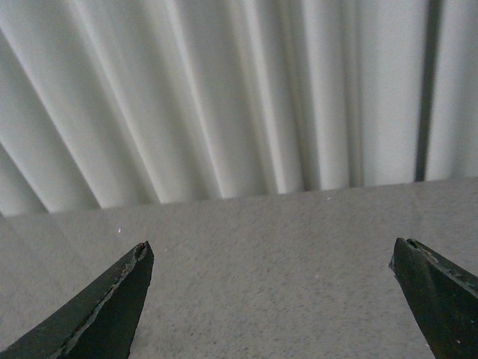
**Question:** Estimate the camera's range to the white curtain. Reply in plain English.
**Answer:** Somewhere near 57.2 cm.

